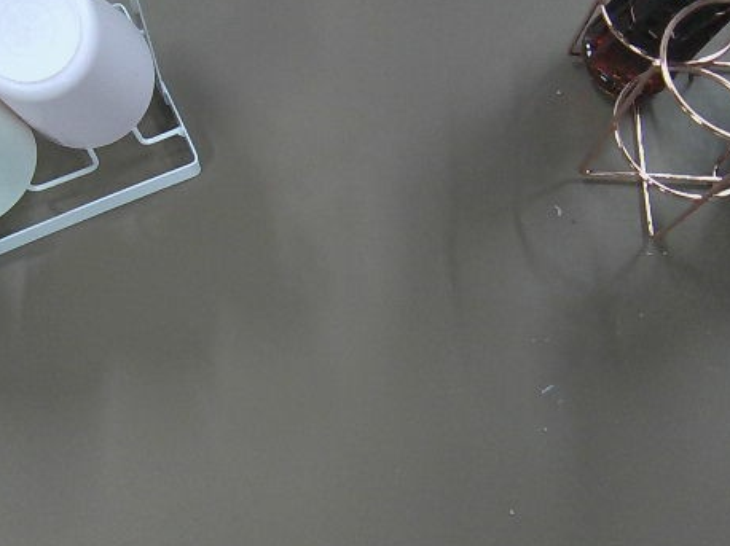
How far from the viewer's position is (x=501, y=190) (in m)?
0.480

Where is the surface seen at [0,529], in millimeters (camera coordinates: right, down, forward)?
(-196, 138, 380)

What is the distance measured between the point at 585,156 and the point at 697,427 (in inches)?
7.12

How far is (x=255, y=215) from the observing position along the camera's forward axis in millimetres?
460

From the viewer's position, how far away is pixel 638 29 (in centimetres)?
45.9

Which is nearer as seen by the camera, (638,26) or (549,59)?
(638,26)

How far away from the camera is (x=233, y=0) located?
51.6 centimetres

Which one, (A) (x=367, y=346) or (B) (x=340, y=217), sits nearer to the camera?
(A) (x=367, y=346)

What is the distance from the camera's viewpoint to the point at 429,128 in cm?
49.2

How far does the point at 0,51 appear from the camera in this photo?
0.311m

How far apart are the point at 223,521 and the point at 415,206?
0.726 feet

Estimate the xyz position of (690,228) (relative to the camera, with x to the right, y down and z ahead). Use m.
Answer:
(0.204, -0.027, 0.481)

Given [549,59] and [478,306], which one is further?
[549,59]

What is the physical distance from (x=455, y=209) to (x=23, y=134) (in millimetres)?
253

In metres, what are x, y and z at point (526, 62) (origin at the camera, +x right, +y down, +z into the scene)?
(0.108, -0.141, 0.516)

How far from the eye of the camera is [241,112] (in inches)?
19.09

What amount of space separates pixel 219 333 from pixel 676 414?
0.269m

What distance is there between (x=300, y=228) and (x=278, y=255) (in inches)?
0.89

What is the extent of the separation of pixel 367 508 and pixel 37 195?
275 millimetres

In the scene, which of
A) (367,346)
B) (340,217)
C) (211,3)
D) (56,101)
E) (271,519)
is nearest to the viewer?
(56,101)

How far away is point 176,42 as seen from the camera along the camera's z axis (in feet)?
1.640

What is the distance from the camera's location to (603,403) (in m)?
0.435

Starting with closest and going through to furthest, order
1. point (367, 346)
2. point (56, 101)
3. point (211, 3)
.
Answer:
1. point (56, 101)
2. point (367, 346)
3. point (211, 3)
